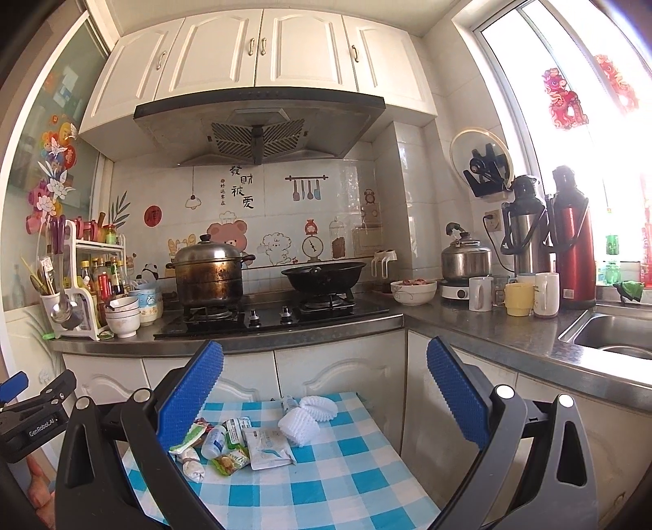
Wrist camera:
How wide is the black wok from the gripper's point of view (millimetres)? Digits only.
Answer:
106
Which of the black wok and the white pouch at <268, 446> is at the front, depth-wise?
Answer:
white pouch
The black wok — real length (millimetres)? Digits only.
Answer:
248
